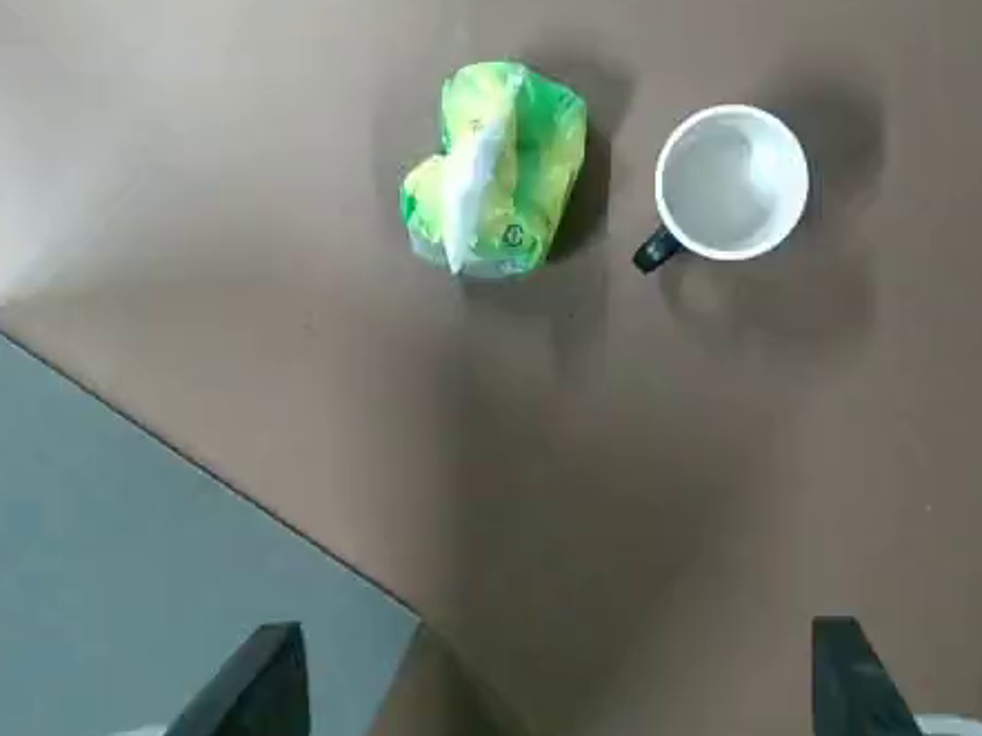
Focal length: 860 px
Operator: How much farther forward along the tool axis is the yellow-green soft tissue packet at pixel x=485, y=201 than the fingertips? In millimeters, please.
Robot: Something like 396 millimeters.
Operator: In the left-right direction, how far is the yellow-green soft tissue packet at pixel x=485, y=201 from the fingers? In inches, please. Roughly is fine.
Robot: Something like 3 inches to the left.
